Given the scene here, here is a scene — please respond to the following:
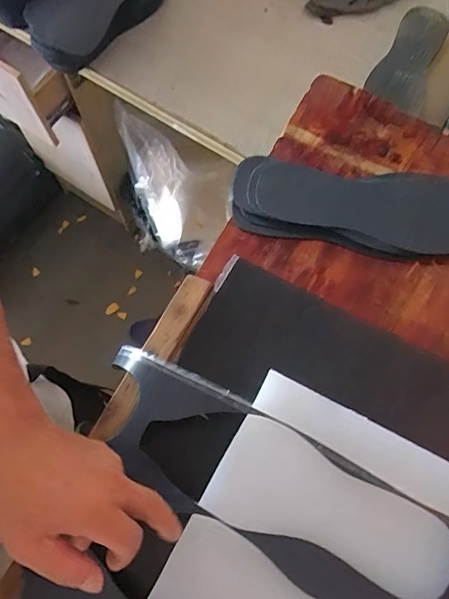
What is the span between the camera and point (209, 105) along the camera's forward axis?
2.875 ft

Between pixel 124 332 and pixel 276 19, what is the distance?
0.961 m

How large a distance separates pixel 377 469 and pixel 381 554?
0.078m

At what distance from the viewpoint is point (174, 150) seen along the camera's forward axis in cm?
115.8

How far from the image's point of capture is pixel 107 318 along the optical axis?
58.15 inches

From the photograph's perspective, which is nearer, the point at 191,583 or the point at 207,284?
the point at 191,583

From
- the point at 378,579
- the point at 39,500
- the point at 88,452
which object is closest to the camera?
the point at 39,500

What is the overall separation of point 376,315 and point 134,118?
2.814 ft

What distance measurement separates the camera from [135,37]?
36.08 inches

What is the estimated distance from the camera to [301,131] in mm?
630

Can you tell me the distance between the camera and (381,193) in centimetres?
57.0

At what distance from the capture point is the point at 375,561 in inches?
14.89

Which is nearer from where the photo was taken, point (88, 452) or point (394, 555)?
point (88, 452)

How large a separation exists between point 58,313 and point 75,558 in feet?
4.151

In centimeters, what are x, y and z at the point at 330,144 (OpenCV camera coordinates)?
(14.6, -20.9, 62.4)

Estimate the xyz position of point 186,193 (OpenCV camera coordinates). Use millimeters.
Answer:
(-97, -266, 1177)

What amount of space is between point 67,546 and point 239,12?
3.231 feet

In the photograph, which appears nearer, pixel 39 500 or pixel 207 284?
pixel 39 500

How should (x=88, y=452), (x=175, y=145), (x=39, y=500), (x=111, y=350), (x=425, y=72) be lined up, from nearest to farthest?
(x=39, y=500) < (x=88, y=452) < (x=425, y=72) < (x=175, y=145) < (x=111, y=350)

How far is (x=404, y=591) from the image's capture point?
1.210ft

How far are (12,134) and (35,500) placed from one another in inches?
56.18

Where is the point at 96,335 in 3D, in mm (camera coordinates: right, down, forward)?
(-424, 126, 1469)

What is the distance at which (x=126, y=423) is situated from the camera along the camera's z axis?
1.490 ft
